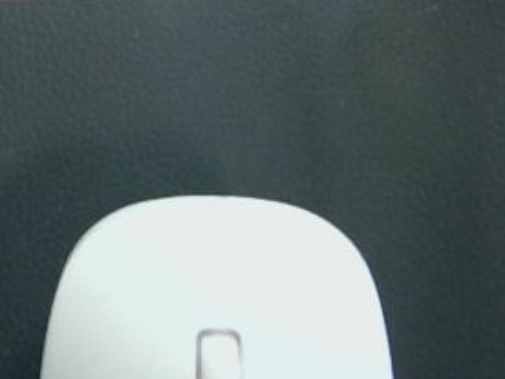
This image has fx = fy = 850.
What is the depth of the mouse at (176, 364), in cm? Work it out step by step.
Physical span ~ 5.3 cm
Opposite edges: (42, 364), (390, 364)
Apparent span = 390 - 42 = 348 px
Distance from the camera = focal length * physical span / apparent span = 850 * 5.3 / 348 = 12.9 cm
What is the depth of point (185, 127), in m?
0.187
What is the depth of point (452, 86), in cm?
19.1
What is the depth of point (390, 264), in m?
0.184
